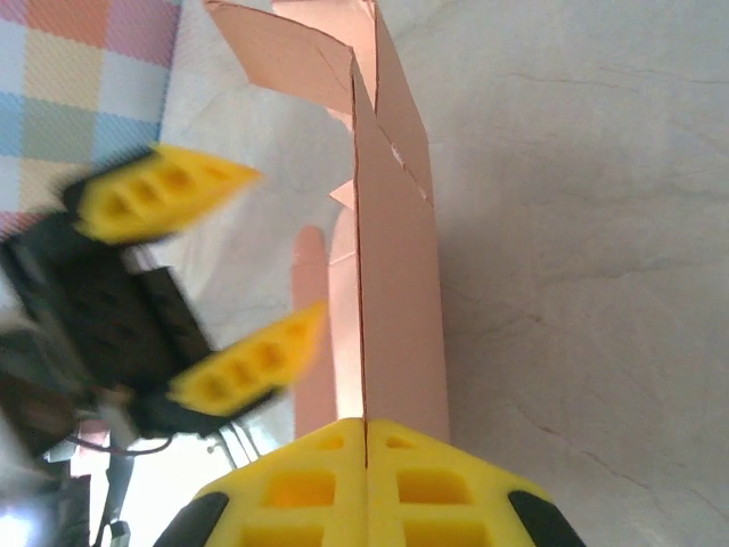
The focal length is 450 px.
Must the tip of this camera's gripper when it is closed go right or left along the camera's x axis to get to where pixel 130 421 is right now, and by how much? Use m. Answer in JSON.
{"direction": "left", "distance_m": 0.093}

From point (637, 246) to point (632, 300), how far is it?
23 millimetres

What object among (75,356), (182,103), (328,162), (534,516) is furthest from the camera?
(182,103)

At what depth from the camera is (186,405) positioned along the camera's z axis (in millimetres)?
170

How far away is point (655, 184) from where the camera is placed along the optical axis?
184mm

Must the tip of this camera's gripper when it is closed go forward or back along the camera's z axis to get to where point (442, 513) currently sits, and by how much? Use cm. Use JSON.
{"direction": "back", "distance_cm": 3.4}

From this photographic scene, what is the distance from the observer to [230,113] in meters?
0.484

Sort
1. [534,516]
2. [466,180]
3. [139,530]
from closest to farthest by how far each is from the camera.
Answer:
1. [534,516]
2. [466,180]
3. [139,530]

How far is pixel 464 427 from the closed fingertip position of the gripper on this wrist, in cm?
18.1

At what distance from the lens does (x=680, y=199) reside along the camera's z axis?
0.177 metres

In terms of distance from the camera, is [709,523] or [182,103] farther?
[182,103]

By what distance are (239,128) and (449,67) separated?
0.897 feet

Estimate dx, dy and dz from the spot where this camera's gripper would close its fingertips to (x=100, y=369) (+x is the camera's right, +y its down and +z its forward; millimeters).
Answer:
(-101, 1, 78)

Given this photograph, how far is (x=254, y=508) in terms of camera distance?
61 mm

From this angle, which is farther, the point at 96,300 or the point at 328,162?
the point at 328,162

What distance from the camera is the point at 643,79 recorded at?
187 mm

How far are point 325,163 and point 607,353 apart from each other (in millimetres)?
243

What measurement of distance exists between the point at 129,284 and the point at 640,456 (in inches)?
9.22

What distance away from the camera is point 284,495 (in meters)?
0.072

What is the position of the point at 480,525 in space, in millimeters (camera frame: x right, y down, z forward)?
(16, 33, 58)

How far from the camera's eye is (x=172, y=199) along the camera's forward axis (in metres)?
0.168

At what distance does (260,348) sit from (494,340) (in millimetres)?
130

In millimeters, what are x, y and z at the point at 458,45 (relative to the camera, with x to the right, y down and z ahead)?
(58, -133, 258)

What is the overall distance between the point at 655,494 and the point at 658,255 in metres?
0.099

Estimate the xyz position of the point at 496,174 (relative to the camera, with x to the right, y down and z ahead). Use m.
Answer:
(0.074, -0.054, 0.240)

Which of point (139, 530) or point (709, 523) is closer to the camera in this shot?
point (709, 523)

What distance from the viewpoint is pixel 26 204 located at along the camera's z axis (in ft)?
2.196
